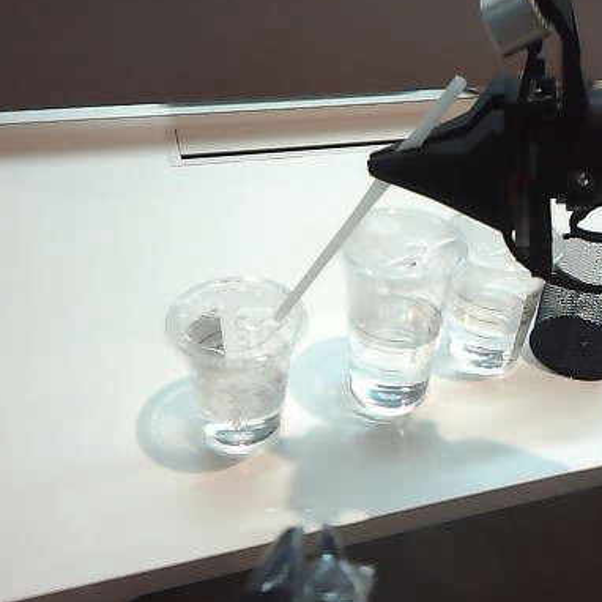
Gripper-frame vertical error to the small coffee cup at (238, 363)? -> down by 202 millimetres
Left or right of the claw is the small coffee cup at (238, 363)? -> left
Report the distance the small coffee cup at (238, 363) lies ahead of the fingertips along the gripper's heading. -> 315 millimetres
